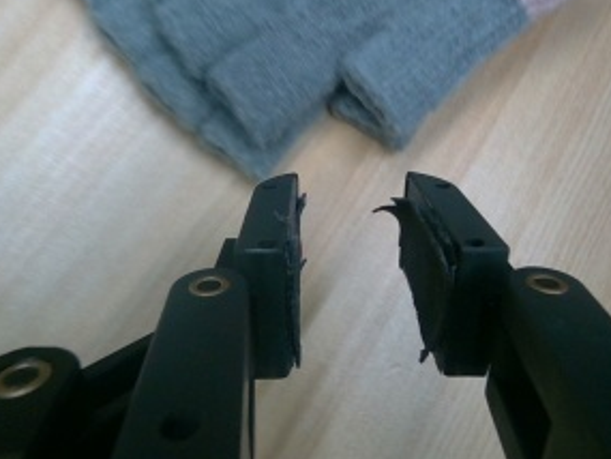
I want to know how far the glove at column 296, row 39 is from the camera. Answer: 145mm
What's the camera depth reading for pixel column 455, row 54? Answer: 144mm
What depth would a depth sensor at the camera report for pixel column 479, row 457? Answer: 138mm
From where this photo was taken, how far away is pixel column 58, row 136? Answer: 137mm
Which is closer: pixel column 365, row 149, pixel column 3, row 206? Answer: Pixel column 3, row 206
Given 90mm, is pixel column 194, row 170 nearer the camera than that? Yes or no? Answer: No
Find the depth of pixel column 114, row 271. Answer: 131mm
